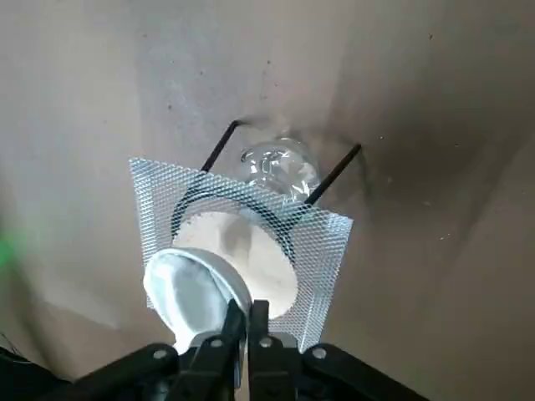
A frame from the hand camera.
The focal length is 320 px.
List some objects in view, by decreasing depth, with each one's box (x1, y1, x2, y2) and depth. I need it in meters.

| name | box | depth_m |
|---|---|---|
| clear glass flask | [237, 137, 321, 201] | 0.276 |
| black metal tripod stand | [171, 119, 362, 263] | 0.175 |
| metal wire mesh | [130, 159, 353, 352] | 0.162 |

